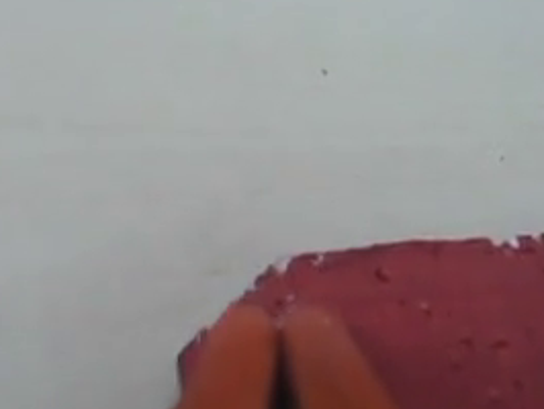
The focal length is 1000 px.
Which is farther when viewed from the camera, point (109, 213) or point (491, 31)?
point (491, 31)

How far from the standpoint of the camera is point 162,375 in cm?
18.0

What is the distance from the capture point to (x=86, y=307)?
0.180 metres

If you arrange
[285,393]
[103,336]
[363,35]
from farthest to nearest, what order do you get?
[363,35]
[103,336]
[285,393]

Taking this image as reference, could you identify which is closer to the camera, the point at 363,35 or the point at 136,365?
the point at 136,365

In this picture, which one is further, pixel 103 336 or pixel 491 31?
pixel 491 31

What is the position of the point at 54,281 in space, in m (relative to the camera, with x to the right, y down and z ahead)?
(-0.039, 0.013, 0.180)

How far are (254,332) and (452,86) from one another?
146 mm

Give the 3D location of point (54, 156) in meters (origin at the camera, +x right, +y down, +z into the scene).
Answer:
(-0.041, -0.009, 0.191)

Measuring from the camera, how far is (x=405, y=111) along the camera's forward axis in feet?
0.757

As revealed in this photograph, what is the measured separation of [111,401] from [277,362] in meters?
0.080

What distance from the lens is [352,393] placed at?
95mm

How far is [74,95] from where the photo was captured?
0.653 feet

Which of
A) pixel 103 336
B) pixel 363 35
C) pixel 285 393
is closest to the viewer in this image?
pixel 285 393

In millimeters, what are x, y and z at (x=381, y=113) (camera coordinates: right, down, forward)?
(25, -21, 227)

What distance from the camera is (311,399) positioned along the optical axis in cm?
9.4

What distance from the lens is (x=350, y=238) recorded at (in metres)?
0.208

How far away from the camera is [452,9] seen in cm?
25.3

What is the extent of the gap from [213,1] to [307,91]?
30 mm

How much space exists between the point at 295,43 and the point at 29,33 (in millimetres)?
60

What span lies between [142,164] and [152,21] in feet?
0.119

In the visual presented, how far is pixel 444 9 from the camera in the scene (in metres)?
0.252
